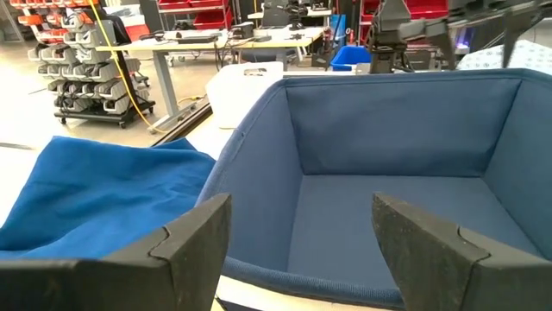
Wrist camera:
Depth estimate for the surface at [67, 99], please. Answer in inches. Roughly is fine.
Approximately 110 in.

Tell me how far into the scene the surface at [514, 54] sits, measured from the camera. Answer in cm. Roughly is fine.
Approximately 52 cm.

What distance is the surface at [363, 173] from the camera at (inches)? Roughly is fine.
Looks like 14 in.

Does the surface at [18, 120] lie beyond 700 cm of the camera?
no

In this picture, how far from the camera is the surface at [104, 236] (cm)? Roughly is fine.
Close to 24 cm.

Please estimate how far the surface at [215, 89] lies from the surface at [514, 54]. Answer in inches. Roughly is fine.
The distance is about 22 in.

